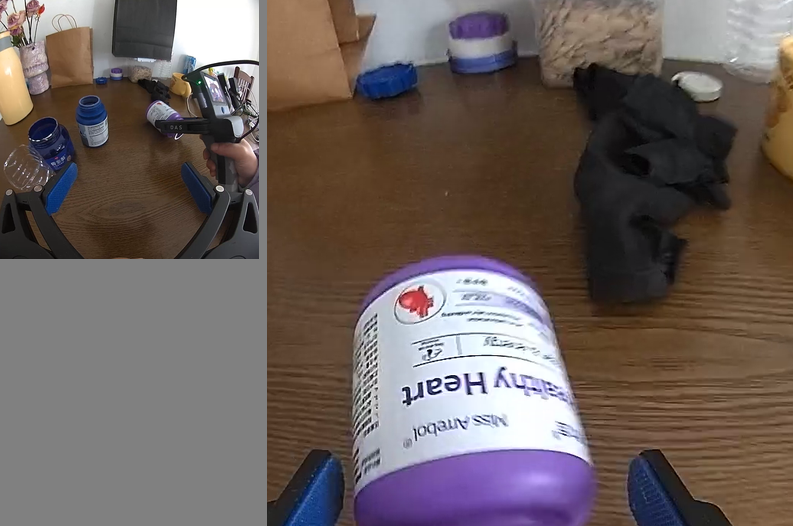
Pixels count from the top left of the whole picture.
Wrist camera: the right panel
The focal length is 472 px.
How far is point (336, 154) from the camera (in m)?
0.317
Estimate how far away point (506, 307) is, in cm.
12.3
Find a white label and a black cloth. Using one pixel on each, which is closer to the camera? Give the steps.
White label: pixel (467, 423), depth ≈ 9.9 cm
Black cloth: pixel (647, 193), depth ≈ 19.7 cm
Depths: 9.9 < 19.7
Closer to the camera: white label
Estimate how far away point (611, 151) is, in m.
0.210
